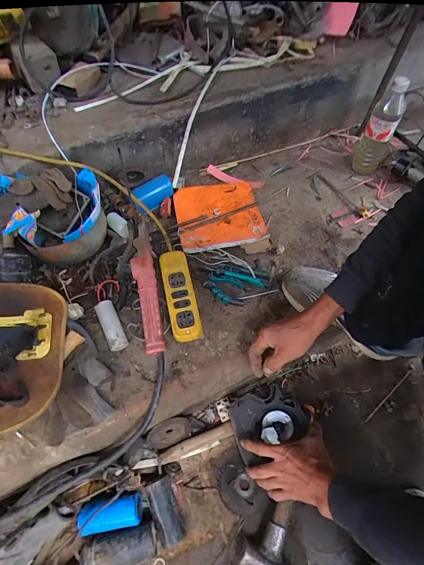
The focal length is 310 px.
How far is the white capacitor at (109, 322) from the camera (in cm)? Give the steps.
Opposite edges: (102, 301), (121, 351)
Physical size ~ 10.4 cm
Size in the image = sqrt((121 - 102)**2 + (351 - 301)**2) = 53 px
Distance from the camera = focal length * physical size / size in the image = 310 * 10.4 / 53 = 60.8 cm
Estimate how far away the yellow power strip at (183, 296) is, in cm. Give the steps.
Opposite edges: (171, 251), (189, 341)
Physical size ~ 18.7 cm
Size in the image = sqrt((189 - 171)**2 + (341 - 251)**2) = 92 px
Distance from the camera = focal length * physical size / size in the image = 310 * 18.7 / 92 = 63.0 cm
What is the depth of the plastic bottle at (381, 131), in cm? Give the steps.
Opposite edges: (407, 77), (359, 174)
Physical size ~ 26.3 cm
Size in the image = sqrt((407 - 359)**2 + (174 - 77)**2) = 108 px
Distance from the camera = focal length * physical size / size in the image = 310 * 26.3 / 108 = 75.5 cm
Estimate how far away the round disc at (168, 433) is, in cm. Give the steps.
Opposite edges: (146, 444), (189, 422)
Physical size ~ 9.9 cm
Size in the image = sqrt((189 - 146)**2 + (444 - 422)**2) = 48 px
Distance from the camera = focal length * physical size / size in the image = 310 * 9.9 / 48 = 63.9 cm
